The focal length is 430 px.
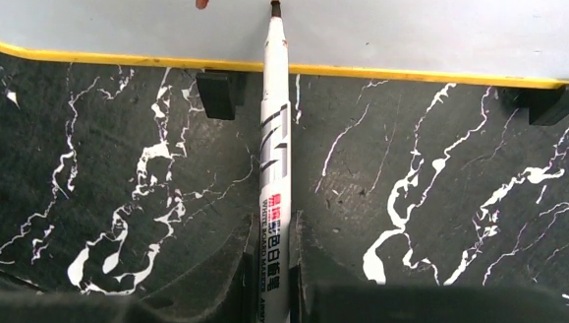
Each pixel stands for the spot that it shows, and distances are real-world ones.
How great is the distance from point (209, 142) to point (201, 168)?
1.5 cm

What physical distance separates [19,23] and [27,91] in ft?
0.186

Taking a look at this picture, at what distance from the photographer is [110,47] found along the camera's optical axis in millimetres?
176

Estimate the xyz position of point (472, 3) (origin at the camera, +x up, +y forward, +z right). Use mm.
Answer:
(53, 142, 63)

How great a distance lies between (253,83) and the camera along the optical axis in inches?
8.32

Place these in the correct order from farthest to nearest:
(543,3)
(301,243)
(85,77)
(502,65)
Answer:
(85,77) → (502,65) → (543,3) → (301,243)

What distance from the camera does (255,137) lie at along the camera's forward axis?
0.220m

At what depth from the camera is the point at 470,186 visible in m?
0.230

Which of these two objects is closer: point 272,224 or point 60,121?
point 272,224

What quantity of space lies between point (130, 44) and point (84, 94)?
2.16 inches

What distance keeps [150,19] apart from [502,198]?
199 mm

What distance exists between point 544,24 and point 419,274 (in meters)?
0.151

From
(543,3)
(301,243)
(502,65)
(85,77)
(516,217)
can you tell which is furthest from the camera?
(516,217)

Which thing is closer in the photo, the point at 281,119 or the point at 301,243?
the point at 301,243

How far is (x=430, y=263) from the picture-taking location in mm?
244

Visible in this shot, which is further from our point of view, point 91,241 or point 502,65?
point 91,241

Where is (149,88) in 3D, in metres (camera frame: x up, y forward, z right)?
(0.036, 0.212, -0.066)

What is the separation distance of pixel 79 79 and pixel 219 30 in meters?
0.089

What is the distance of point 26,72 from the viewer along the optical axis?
209 mm

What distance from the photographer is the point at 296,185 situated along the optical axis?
22.8cm

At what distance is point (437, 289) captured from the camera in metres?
0.033

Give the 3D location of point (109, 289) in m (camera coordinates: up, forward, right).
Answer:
(-0.073, 0.245, -0.100)

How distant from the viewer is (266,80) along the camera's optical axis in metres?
0.146
